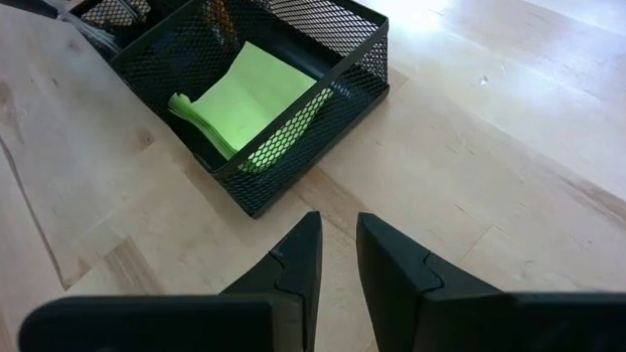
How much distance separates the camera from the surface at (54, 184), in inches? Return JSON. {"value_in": 8.2}
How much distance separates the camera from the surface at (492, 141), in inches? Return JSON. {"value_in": 6.3}
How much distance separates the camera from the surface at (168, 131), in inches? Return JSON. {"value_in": 8.2}
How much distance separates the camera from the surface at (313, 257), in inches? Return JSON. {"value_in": 2.9}
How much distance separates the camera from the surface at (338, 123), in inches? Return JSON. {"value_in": 6.5}
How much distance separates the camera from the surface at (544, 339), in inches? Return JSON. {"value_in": 1.4}
